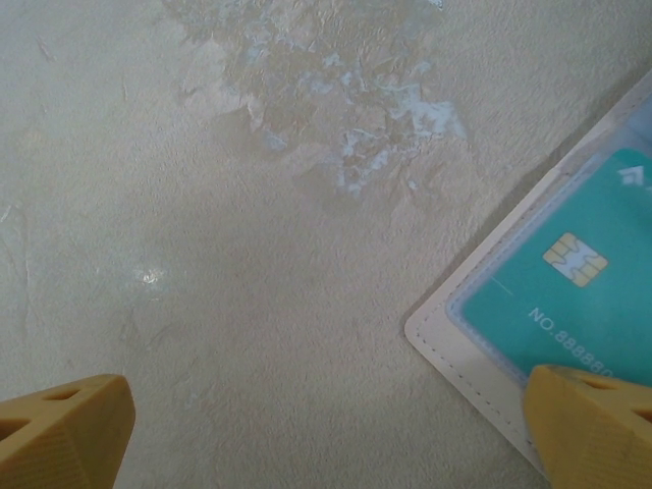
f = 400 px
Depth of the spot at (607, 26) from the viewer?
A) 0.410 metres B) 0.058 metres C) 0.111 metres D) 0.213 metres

C

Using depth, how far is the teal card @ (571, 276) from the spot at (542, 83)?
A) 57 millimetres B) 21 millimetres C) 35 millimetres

A

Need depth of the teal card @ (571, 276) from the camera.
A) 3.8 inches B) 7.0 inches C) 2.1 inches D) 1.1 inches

A

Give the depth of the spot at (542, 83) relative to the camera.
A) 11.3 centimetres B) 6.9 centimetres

A

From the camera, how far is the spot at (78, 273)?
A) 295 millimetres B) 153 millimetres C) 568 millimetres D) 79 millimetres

B

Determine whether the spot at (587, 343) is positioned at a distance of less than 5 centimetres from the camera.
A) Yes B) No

B

